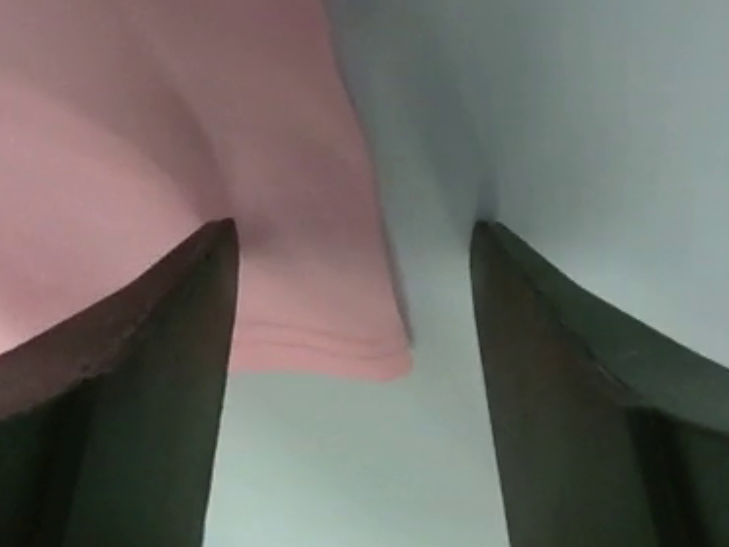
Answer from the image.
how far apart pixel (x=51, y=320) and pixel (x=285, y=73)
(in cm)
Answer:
9.0 centimetres
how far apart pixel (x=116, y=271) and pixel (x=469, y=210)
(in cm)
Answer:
7.9 centimetres
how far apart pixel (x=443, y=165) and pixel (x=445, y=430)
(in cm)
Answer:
8.0 centimetres
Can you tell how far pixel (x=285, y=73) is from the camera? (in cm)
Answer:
13.0 centimetres
